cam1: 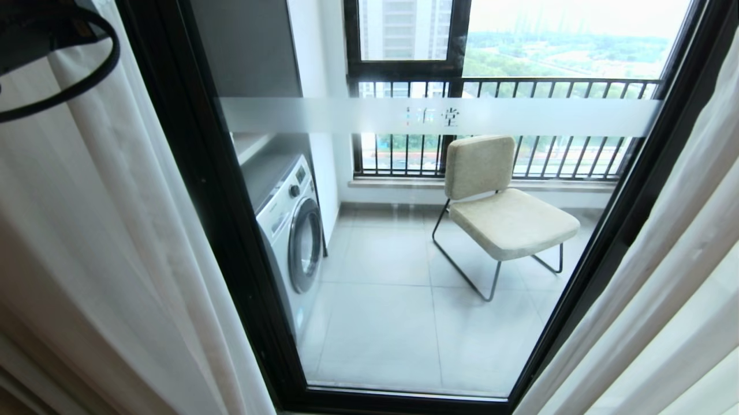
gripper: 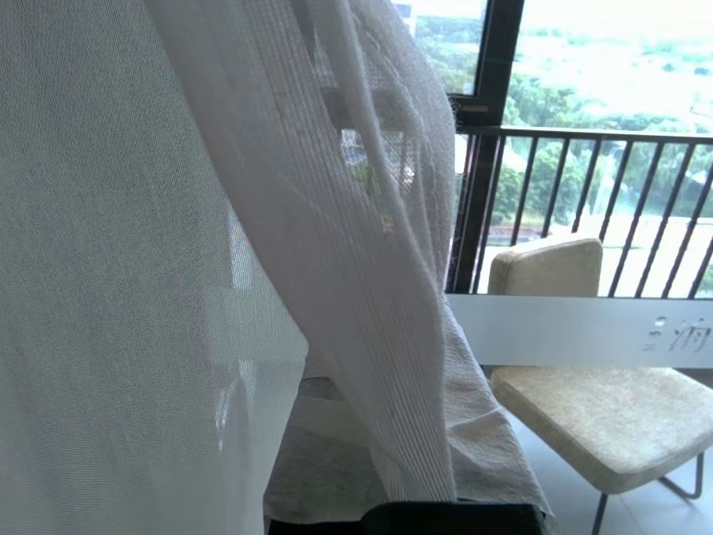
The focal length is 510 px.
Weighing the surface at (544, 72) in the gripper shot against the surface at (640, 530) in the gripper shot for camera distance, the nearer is the surface at (640, 530) in the gripper shot.
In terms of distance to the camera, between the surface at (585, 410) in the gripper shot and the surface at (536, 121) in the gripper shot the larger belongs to the surface at (536, 121) in the gripper shot.
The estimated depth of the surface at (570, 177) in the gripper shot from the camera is 2.05 meters.
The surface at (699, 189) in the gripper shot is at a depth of 2.10 meters.
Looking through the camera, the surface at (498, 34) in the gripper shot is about 1.84 meters away.
